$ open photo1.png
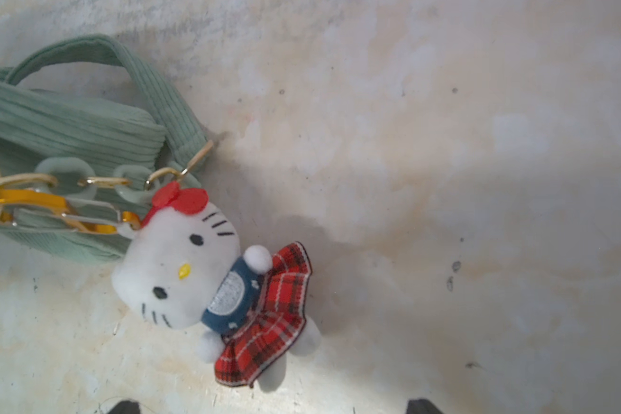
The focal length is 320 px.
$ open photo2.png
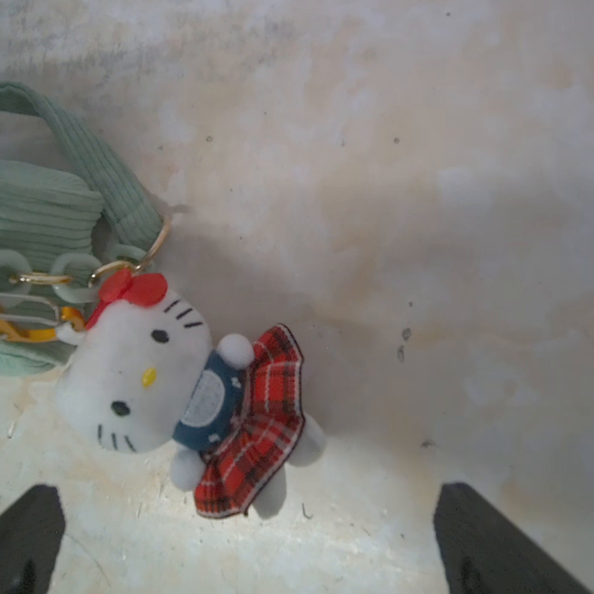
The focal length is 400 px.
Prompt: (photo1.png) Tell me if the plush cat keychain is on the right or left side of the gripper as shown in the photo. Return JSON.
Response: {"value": "left"}

